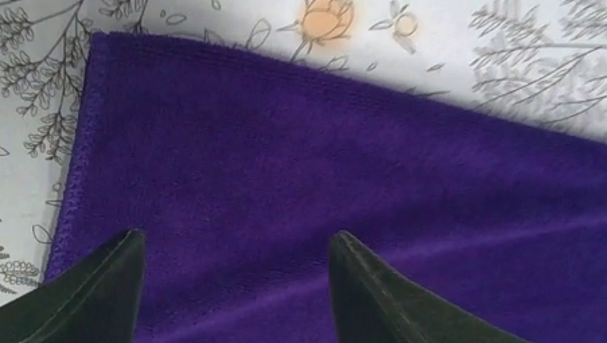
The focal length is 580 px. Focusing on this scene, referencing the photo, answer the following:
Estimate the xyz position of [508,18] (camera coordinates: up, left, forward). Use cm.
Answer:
(5.7, -7.5, 22.2)

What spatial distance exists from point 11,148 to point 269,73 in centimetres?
9.2

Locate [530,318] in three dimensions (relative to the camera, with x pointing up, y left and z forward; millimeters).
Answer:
(-65, -100, 268)

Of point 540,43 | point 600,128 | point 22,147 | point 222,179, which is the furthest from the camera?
point 600,128

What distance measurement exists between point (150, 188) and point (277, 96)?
2.21 inches

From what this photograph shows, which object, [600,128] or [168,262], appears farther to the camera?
[600,128]

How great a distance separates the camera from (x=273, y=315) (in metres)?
0.23

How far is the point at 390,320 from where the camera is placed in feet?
0.30

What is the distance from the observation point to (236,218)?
0.22 m

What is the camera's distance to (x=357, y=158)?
221 mm

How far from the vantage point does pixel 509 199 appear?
0.803ft

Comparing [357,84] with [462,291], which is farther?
[462,291]

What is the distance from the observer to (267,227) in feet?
0.72

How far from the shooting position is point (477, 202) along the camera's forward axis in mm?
241

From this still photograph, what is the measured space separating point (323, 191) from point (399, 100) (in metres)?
0.04

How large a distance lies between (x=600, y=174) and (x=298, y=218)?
0.13 metres

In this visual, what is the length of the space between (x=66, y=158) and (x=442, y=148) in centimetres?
14.0

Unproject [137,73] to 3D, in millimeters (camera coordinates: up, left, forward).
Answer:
(32, 55, 186)

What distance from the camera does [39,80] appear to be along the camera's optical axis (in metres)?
0.18

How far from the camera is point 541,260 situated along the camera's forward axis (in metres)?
0.26

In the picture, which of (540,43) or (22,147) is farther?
(540,43)

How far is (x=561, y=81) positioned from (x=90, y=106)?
180mm

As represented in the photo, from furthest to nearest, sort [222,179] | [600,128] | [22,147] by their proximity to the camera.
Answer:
1. [600,128]
2. [222,179]
3. [22,147]
